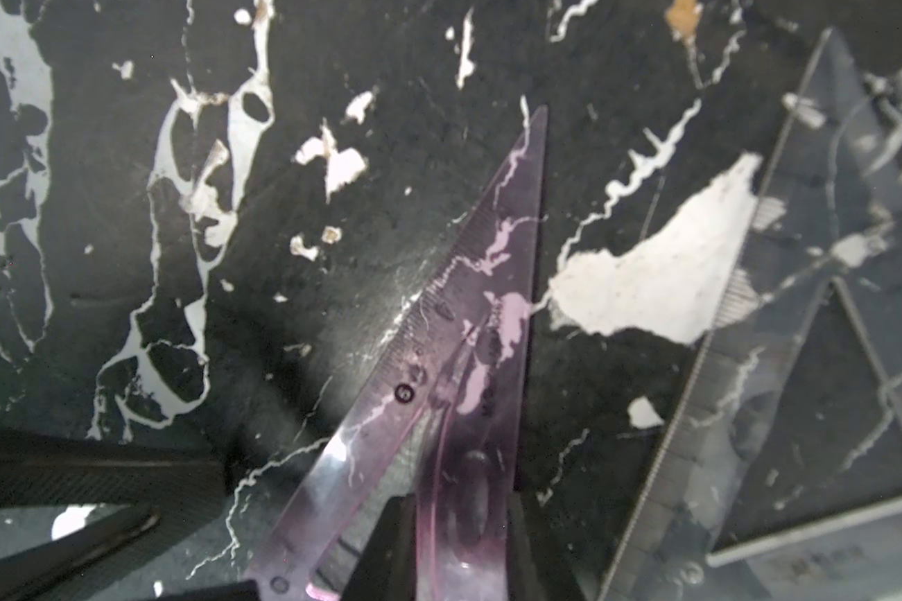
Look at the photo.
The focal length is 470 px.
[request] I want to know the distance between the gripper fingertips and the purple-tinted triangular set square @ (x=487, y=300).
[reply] I'd put it at 4.2 cm.
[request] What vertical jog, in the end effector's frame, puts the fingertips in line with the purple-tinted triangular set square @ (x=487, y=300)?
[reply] Go 3.8 cm up.
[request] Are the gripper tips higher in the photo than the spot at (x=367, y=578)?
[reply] Yes.
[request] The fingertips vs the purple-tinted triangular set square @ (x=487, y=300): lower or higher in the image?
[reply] The fingertips are lower in the image.
